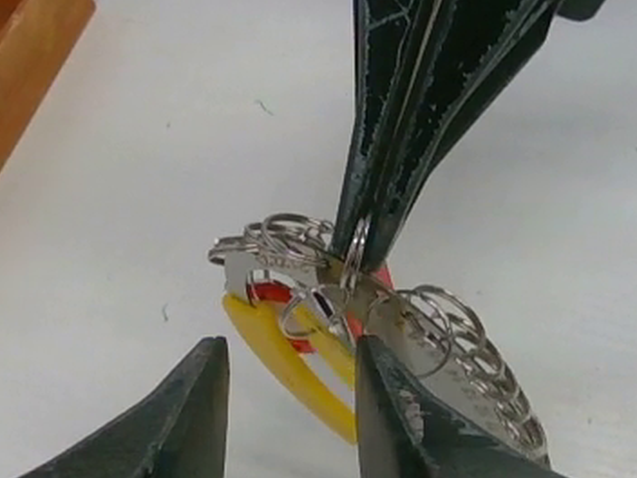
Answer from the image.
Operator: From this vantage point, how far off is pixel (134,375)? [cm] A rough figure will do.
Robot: 33 cm
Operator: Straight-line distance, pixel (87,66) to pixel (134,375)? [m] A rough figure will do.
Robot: 0.23 m
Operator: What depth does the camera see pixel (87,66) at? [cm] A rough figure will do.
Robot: 46 cm
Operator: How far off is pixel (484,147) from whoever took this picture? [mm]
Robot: 363 mm
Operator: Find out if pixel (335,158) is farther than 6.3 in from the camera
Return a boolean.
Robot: True
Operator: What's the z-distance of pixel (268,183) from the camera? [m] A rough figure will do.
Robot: 0.38 m
